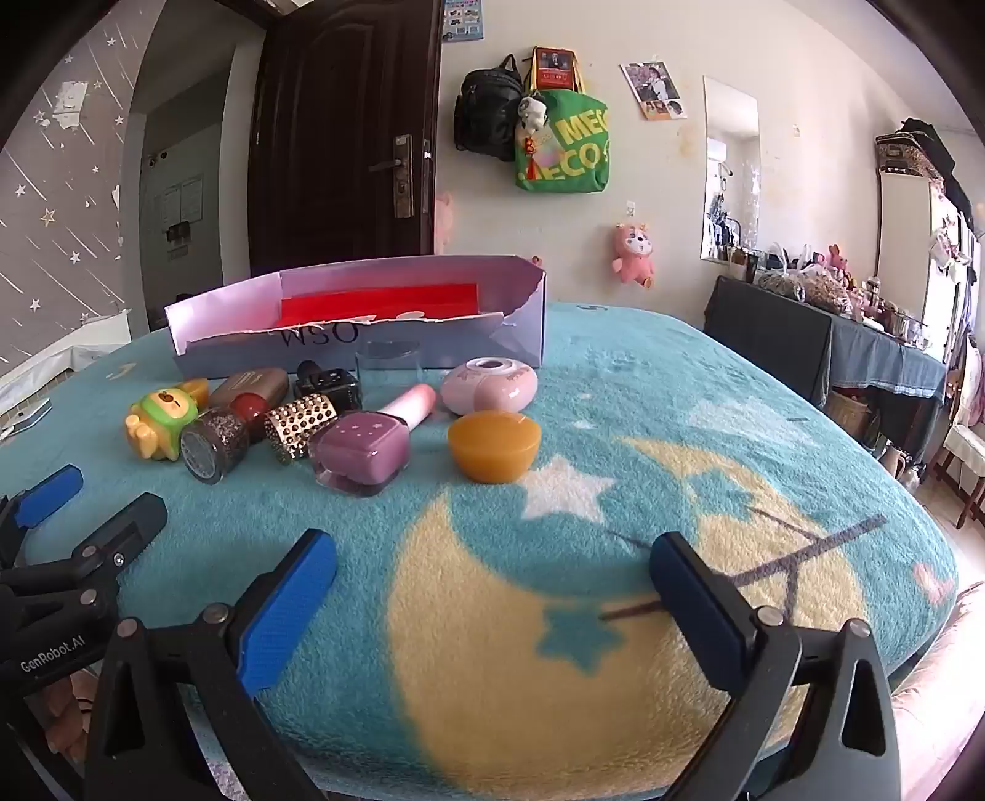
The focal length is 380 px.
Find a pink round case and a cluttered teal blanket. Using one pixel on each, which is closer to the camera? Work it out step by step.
Pink round case: pixel (490, 382), depth ~ 18.4 cm
Cluttered teal blanket: pixel (490, 643), depth ~ 8.6 cm
Depths: 8.6 < 18.4
Closer to the camera: cluttered teal blanket
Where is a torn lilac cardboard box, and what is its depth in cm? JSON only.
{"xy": [223, 345], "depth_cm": 22.8}
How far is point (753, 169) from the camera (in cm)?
104.1
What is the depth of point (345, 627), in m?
0.09
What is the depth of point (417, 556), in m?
0.11
